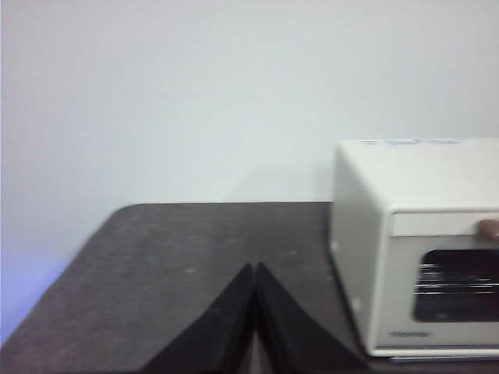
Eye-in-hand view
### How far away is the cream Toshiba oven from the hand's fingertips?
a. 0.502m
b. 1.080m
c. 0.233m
c

